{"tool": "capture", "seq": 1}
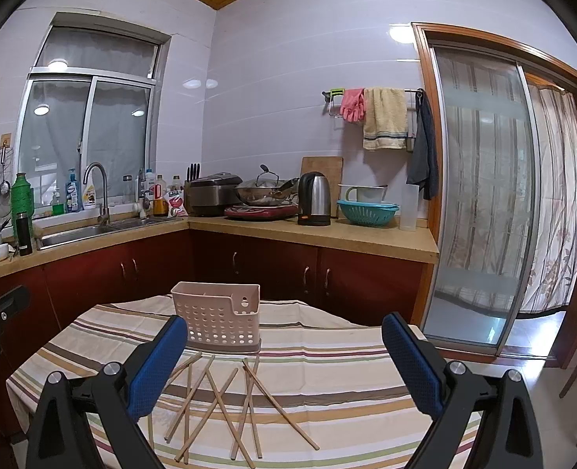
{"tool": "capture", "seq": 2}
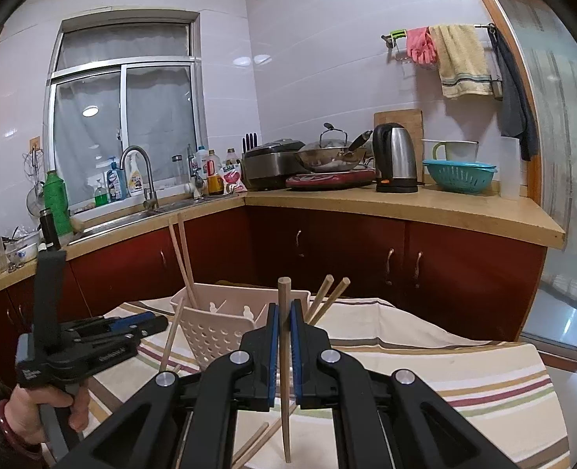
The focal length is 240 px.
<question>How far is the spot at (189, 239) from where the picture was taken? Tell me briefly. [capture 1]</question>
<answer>119.8 cm.</answer>
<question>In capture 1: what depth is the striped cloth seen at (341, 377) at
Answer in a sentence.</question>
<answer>The camera is 40.7 cm from the striped cloth seen at (341, 377).</answer>
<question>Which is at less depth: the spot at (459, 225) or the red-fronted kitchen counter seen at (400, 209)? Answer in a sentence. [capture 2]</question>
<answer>The spot at (459, 225) is closer.</answer>
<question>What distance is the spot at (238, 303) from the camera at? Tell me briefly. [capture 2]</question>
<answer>32.4 cm.</answer>
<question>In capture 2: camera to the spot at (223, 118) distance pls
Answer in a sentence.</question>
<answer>I'd say 151.7 cm.</answer>
